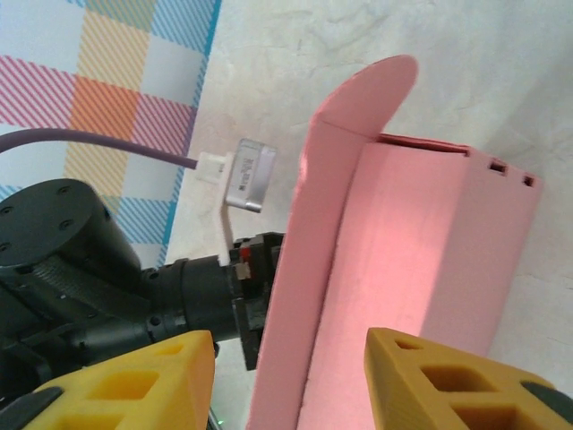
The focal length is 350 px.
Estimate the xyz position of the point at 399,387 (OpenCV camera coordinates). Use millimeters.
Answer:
(22, 32, 66)

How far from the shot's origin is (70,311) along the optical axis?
17.5cm

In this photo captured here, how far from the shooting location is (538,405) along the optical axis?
0.056 meters

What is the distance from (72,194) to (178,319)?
0.298 feet

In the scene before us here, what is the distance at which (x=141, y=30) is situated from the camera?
0.517 meters

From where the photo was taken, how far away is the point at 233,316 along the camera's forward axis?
213mm

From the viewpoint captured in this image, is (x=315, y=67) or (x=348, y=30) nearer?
(x=348, y=30)

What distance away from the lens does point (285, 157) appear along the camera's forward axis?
36.1cm

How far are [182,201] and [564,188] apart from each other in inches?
19.61

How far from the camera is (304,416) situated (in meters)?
0.160

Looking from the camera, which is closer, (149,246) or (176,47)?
(176,47)

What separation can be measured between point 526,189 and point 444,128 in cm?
7.6

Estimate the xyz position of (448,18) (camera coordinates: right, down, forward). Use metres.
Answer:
(0.110, -0.131, 0.231)

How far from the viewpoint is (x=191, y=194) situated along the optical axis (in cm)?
54.5

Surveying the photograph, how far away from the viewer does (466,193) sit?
0.404ft

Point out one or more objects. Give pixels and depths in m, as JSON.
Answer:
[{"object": "paper box", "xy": [420, 260], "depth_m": 0.127}]

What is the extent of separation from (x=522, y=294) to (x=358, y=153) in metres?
0.128

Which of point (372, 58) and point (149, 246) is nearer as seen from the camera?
point (372, 58)
